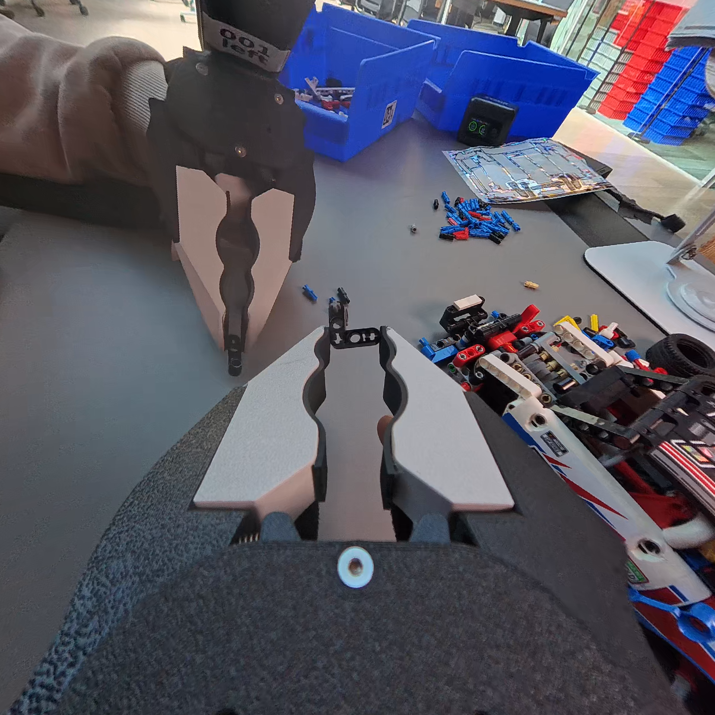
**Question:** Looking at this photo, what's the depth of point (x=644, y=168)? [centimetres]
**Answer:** 281.9

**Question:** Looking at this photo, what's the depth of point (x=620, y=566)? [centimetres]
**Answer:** 13.3

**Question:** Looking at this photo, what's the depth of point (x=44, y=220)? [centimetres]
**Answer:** 25.1

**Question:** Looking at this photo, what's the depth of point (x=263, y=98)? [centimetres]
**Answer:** 17.4

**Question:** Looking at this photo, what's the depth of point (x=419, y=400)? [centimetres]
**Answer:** 9.0

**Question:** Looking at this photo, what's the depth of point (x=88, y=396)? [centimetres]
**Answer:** 17.4

